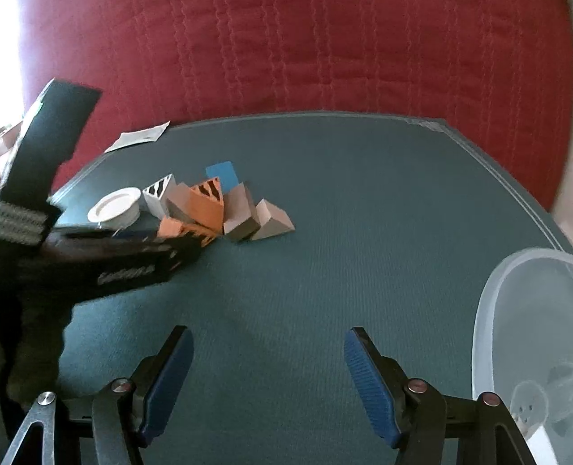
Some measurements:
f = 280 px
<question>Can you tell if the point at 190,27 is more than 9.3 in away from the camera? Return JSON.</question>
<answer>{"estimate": true}</answer>
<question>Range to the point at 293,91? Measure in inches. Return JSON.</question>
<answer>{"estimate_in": 20.8}</answer>
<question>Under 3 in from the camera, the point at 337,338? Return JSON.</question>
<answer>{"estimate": false}</answer>
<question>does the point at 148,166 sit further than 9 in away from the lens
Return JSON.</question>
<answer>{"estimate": true}</answer>
